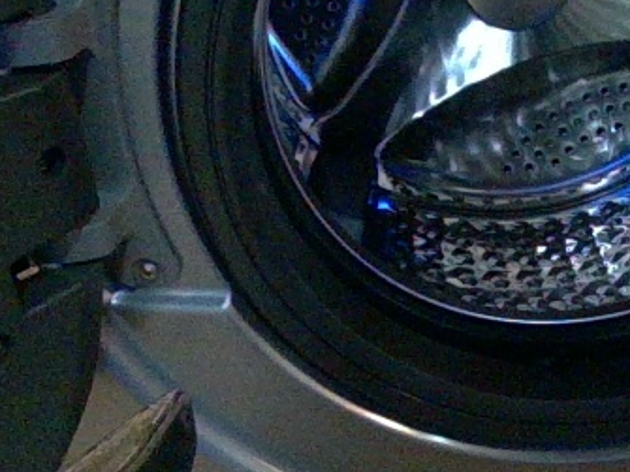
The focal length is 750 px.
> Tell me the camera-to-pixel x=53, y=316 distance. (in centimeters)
31 centimeters
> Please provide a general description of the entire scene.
The photo shows a close view of the front of what appears to be a washing machine, with a dark ring surrounding a shiny, perforated metal interior. A grey panel curves around the opening, and dark gripper parts are visible along the left and lower-left edges.
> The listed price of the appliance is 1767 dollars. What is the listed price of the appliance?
1767 dollars
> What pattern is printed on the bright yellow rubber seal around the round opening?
The seal around the opening is black rather than bright yellow, and no printed pattern is visible on it.
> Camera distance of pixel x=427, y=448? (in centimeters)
39 centimeters
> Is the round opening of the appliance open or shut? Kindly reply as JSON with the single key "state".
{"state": "open"}
